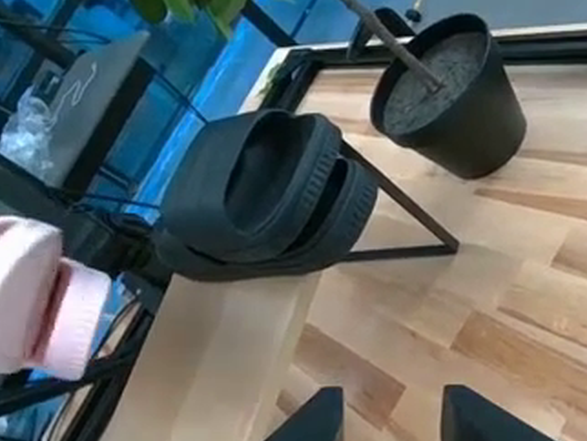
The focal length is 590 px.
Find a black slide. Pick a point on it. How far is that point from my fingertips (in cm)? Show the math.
Where the fingertips would meet: pixel (399, 409), depth ≈ 10.9 cm
Black slide: pixel (248, 181), depth ≈ 35.0 cm
Ahead = object depth - fingertip depth = 35.0 - 10.9 = 24.1 cm
Right of the fingertips ≈ -6.6 cm
Down from the fingertips ≈ -9.4 cm
Total distance = √(ahead² + right² + down²) = √(24.1² + (-6.6)² + (-9.4)²) = 26.7 cm
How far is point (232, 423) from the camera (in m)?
0.38
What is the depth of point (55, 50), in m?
1.46
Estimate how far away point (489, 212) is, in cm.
51.4
